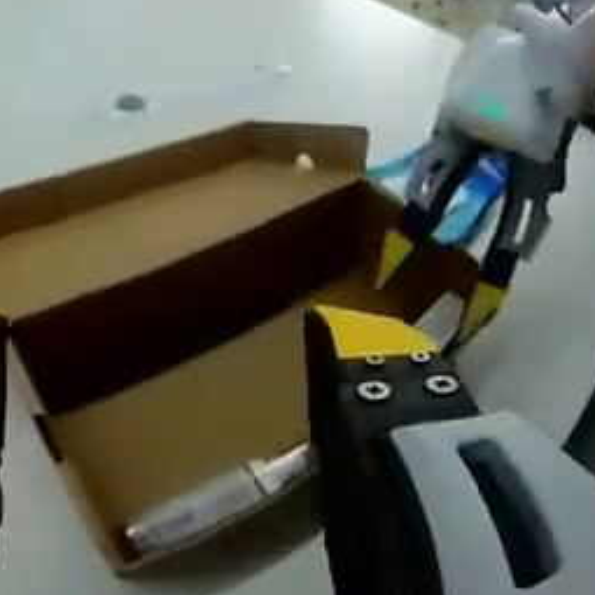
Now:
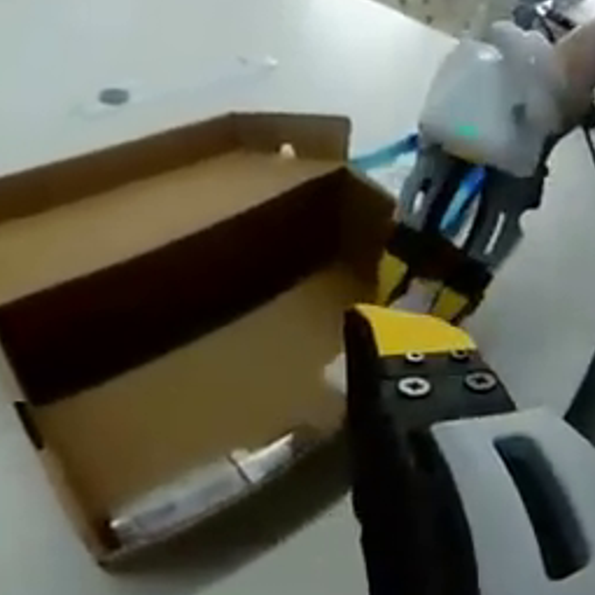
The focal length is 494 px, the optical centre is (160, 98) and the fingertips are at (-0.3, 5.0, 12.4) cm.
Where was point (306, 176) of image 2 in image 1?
[324, 188]
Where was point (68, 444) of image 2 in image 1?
[87, 455]
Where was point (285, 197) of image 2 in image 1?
[303, 209]
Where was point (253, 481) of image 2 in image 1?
[268, 492]
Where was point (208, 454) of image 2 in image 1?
[226, 464]
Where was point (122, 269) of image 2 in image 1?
[140, 282]
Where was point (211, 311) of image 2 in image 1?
[227, 322]
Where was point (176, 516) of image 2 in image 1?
[192, 526]
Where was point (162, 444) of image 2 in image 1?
[179, 454]
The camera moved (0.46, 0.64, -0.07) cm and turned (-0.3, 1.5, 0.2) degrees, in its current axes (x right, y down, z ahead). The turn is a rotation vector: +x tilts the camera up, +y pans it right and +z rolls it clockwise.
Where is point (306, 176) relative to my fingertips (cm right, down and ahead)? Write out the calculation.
Same point in image 1: (324, 188)
Lens distortion: small
Corrected for the turn = (324, 188) rotated by (0.3, -1.5, -0.2) degrees = (310, 184)
Parallax in y = 184 − 176 = 8 px, too small to triangulate
Estimated depth ≈ 36.3 cm
Right of the camera ≈ 11.2 cm
Down from the camera ≈ 5.9 cm
Offset = (right, down, depth) − fingertips = (11.2, 5.9, 36.3) − (-0.3, 5.0, 12.4) = (11.5, 0.9, 23.9) cm
Would closing now pinch that exact spot? no
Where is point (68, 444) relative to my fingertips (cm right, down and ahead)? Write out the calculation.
Same point in image 1: (87, 455)
Lens distortion: too large to triangulate
Estimated depth ≈ 24.8 cm
Right of the camera ≈ -5.7 cm
Down from the camera ≈ 21.5 cm
Offset = (right, down, depth) − fingertips = (-5.7, 21.5, 24.8) − (-0.3, 5.0, 12.4) = (-5.4, 16.5, 12.4) cm
Would closing now pinch that exact spot? no
